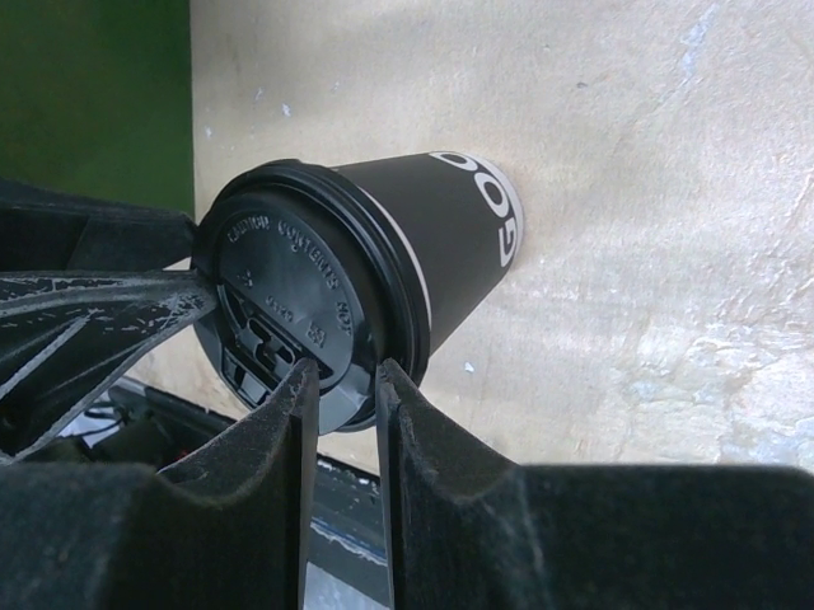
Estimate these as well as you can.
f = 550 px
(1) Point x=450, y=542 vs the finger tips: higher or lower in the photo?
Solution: In the photo, point x=450, y=542 appears lower than the finger tips.
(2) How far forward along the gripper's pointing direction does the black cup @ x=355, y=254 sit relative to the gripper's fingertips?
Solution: The black cup @ x=355, y=254 is 2.1 centimeters ahead.
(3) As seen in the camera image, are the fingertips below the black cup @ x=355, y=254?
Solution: Yes.
